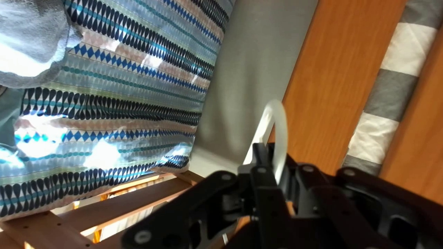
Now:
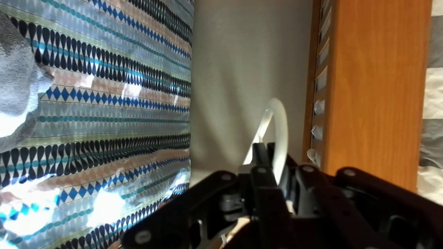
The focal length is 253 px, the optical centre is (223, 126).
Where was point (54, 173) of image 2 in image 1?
[66, 115]
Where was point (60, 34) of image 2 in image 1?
[97, 0]
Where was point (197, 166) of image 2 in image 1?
[201, 144]
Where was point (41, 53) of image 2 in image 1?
[78, 14]
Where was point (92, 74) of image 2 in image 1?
[118, 40]
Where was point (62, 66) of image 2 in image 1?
[93, 28]
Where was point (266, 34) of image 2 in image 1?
[299, 38]
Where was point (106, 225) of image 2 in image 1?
[100, 170]
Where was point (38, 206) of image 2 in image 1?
[47, 138]
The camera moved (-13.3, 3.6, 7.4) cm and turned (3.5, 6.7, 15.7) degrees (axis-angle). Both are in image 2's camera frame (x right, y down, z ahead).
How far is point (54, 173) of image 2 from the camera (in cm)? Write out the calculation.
In image 1: (66, 115)
Lens distortion: small
Without the rotation = (66, 115) rotated by (-3.5, -6.7, -15.7) degrees = (27, 181)
Disparity in x = 27 − 54 = -27 px
Pixels from centre = 27 − 223 = -196 px
Depth = (focal length × move right − pixels from centre × move ahead) ÷ disparity = (253 × (-13.3) − (-196) × 7.4) ÷ (-27) = (-3364.9 − (-1450.4)) ÷ (-27) = -1914.5 ÷ (-27) = 70.9 cm
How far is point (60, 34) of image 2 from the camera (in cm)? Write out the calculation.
In image 1: (97, 0)
Lens distortion: small
Without the rotation = (97, 0) rotated by (-3.5, -6.7, -15.7) degrees = (32, 54)
Disparity in x = 32 − 60 = -28 px
Pixels from centre = 32 − 223 = -191 px
Depth = (focal length × move right − pixels from centre × move ahead) ÷ disparity = (253 × (-13.3) − (-191) × 7.4) ÷ (-28) = (-3364.9 − (-1413.4)) ÷ (-28) = -1951.5 ÷ (-28) = 69.7 cm
